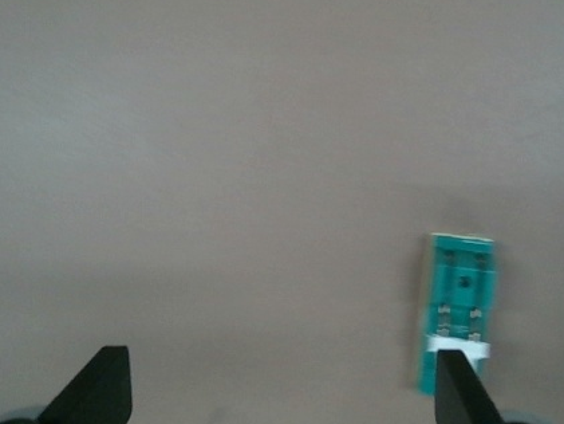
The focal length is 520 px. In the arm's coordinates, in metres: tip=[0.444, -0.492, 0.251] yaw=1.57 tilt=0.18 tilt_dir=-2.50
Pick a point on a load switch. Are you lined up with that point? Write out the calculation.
Load switch: at (461, 303)
Where the gripper would land: (337, 275)
Gap right in the image: about 0.090 m
Gap up in the image: about -0.015 m
Image right, in the arm's axes = (cos(yaw), sin(yaw)) = (cos(1.57), sin(1.57)) = (0.001, 1.000)
Image up, in the arm's axes = (-sin(yaw), cos(yaw)) = (-1.000, 0.001)
Move = gap right * image right + gap up * image up = 0.090 * (0.001, 1.000) + (-0.015) * (-1.000, 0.001) = (0.015, 0.090) m
Target = tip + move = (0.444, -0.492) + (0.015, 0.090) = (0.459, -0.402) m
Length of the move = sqrt(0.015^2 + 0.090^2) = 0.091 m
Lined up (within 0.02 m)? 0.091 >= 0.02, so no
